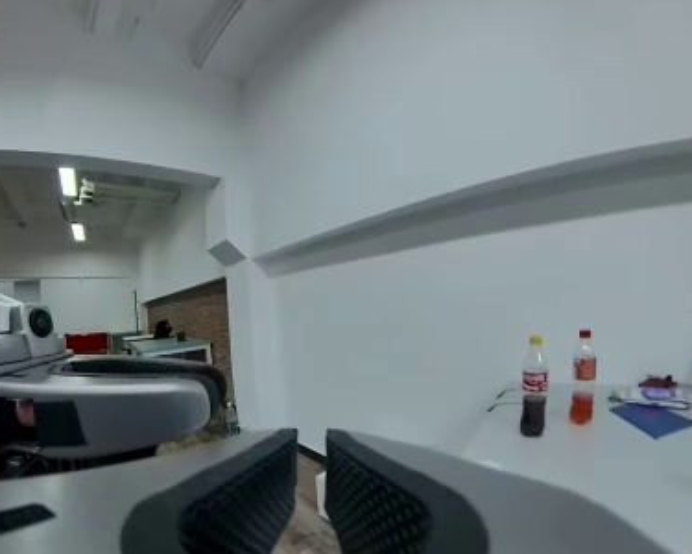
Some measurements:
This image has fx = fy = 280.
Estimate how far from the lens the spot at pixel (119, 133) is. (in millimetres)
1441

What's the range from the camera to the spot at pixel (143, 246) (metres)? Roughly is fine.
5.28

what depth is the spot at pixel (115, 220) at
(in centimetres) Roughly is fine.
449

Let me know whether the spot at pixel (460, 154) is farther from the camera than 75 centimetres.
yes

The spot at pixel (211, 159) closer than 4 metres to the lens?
yes

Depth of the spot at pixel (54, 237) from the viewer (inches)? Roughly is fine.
156

